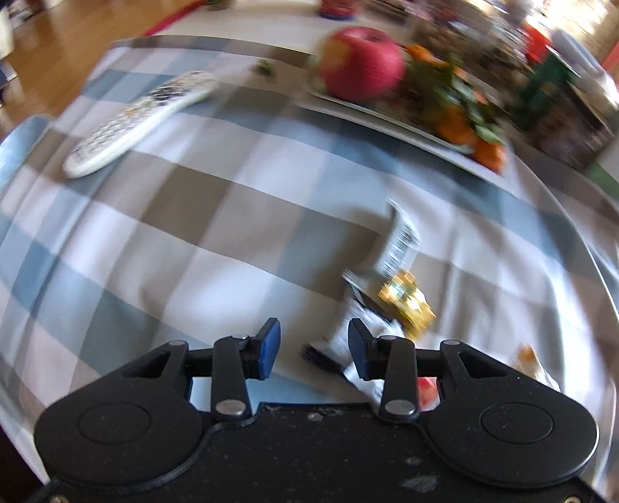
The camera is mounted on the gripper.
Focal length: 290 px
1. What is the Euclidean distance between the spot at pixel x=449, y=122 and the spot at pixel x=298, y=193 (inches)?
6.4 inches
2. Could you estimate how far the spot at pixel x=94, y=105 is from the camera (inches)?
10.2 inches
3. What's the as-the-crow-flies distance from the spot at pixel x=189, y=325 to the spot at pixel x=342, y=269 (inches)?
4.8 inches
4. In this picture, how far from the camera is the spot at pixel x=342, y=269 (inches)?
8.6 inches
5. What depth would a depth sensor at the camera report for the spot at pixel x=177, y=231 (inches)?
8.4 inches
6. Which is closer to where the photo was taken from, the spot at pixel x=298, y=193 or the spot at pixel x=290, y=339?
the spot at pixel x=290, y=339
